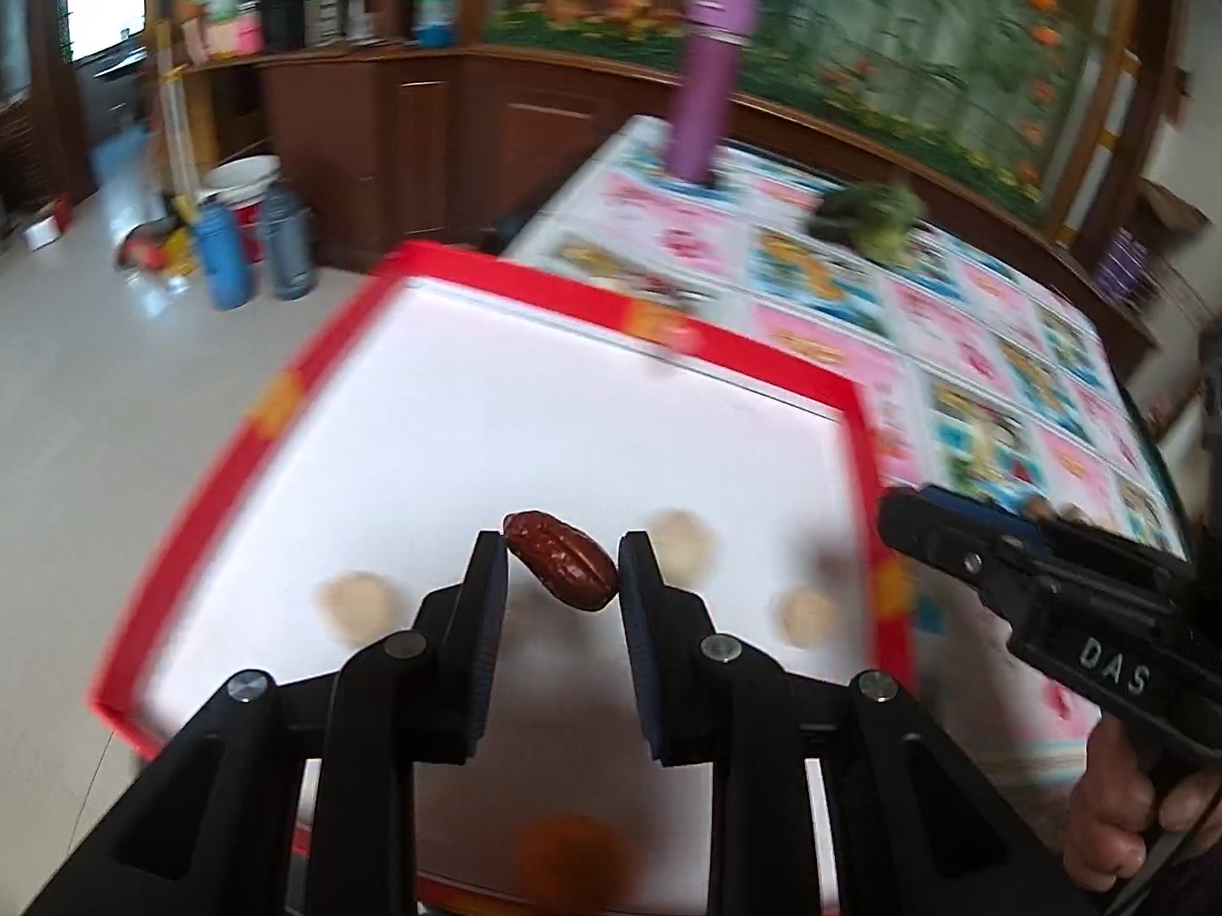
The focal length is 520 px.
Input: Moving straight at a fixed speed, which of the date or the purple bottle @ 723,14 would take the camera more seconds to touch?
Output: The purple bottle.
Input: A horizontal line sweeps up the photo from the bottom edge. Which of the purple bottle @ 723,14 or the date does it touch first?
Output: The date.
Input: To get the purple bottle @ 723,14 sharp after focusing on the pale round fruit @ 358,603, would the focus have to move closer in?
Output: No.
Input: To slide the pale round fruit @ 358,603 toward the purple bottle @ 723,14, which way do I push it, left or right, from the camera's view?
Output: Right.
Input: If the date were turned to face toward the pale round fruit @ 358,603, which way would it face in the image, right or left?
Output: Left.
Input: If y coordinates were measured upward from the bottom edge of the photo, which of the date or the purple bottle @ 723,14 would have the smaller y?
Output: The date.
